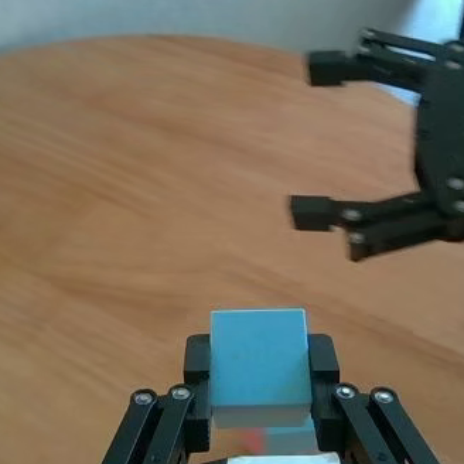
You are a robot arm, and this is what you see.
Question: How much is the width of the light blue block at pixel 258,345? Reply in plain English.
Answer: The breadth of the light blue block at pixel 258,345 is about 1.1 inches.

